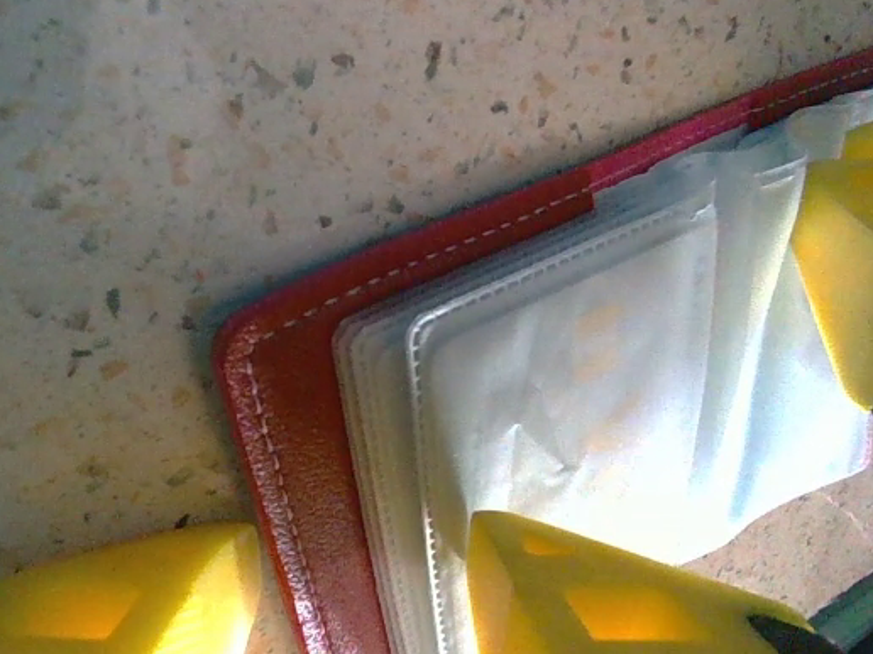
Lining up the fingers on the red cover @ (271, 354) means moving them 1.0 centimetres to the left and 3.2 centimetres up.
